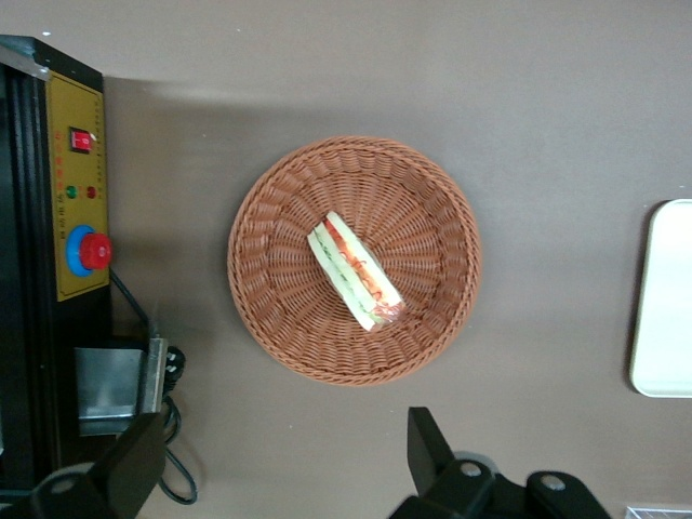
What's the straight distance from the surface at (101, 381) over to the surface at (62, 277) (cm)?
approximately 13.3 centimeters
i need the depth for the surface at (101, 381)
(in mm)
approximately 485 millimeters
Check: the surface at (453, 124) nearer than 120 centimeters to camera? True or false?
true
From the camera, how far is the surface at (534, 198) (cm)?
approximately 52.9 centimeters
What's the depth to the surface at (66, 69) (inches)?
approximately 16.9 inches
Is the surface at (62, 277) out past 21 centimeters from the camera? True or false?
true
